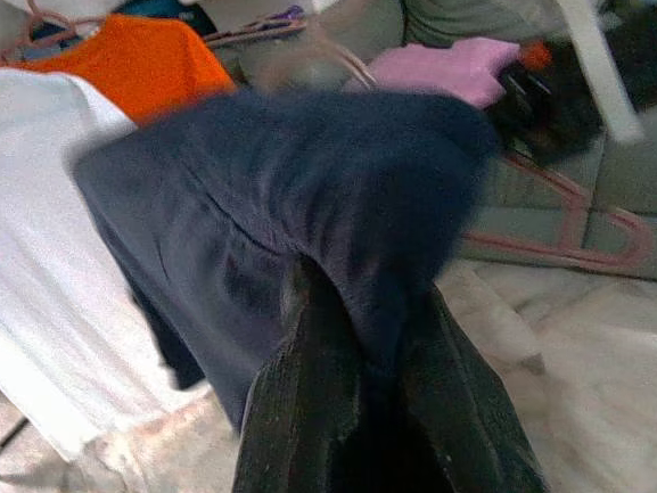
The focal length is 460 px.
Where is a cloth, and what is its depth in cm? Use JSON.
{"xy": [52, 326], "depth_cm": 73.1}
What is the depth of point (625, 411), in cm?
82.0
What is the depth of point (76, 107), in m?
0.644
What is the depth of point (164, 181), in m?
0.148
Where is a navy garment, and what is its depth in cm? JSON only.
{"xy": [206, 200], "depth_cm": 12.8}
